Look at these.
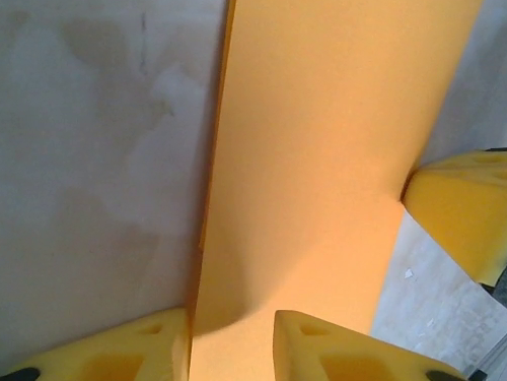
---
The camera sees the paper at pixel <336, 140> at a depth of 10.6 centimetres.
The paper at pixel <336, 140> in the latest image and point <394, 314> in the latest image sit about 12.4 centimetres from each other.
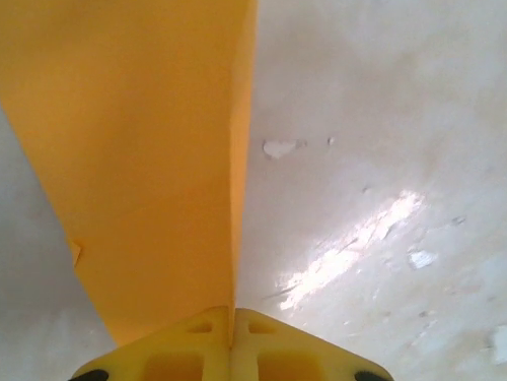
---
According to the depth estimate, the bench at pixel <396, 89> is 11.3 centimetres from the camera.
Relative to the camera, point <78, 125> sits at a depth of 10.0 centimetres.
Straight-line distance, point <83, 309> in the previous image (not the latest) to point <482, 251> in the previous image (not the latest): 11.3 centimetres.
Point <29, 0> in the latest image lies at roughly 9.3 centimetres from the camera.
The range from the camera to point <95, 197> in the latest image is 10.4 centimetres.
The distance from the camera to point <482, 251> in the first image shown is 12.5 centimetres.
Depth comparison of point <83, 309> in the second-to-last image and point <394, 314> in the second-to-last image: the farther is point <394, 314> in the second-to-last image.
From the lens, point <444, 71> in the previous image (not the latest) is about 13.4 centimetres away.
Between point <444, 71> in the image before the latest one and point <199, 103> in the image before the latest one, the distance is 9.8 centimetres.
